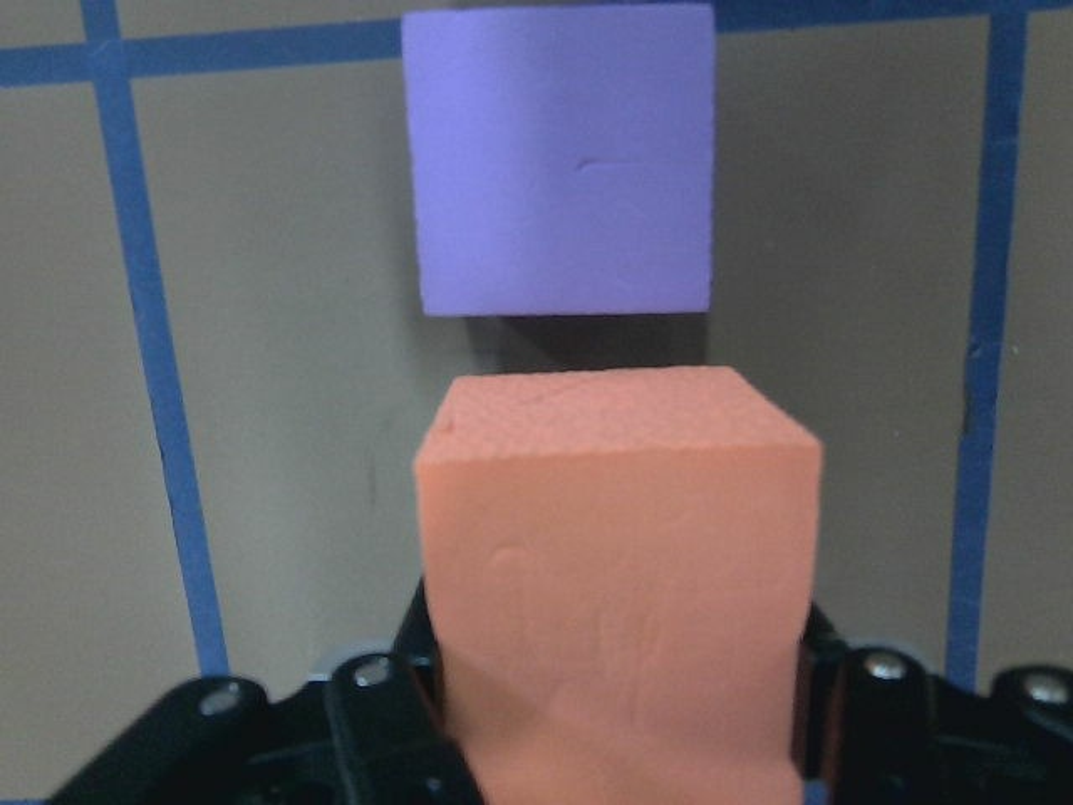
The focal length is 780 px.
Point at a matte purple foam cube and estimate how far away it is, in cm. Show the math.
Location: (564, 121)
Edges: (413, 165), (713, 156)
Span in the image = √((713 − 413)² + (165 − 156)²) = 300 px
Physical span ≈ 5.9 cm
Distance = focal length × physical span ÷ span in the image = 780 × 5.9 ÷ 300 = 15.3 cm
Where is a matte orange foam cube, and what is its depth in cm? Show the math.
Location: (621, 519)
Edges: (426, 586), (810, 586)
Span in the image = 810 − 426 = 384 px
Physical span ≈ 5.7 cm
Distance = focal length × physical span ÷ span in the image = 780 × 5.7 ÷ 384 = 11.6 cm
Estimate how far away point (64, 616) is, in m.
0.252
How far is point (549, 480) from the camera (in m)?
0.110
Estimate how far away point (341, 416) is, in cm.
23.3
